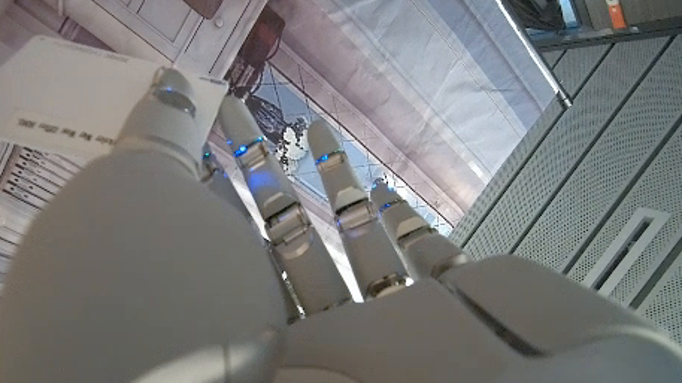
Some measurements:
Of pixel <294, 102> and pixel <505, 182>, the one in front from the camera's view is pixel <294, 102>.
Of pixel <663, 93> and pixel <385, 178>, the one in front from the camera's view is pixel <385, 178>.
Of pixel <573, 99> and pixel <369, 35>, the one in front from the camera's view is pixel <369, 35>.
Pixel <382, 81> has a depth from the camera of 59.4 cm.
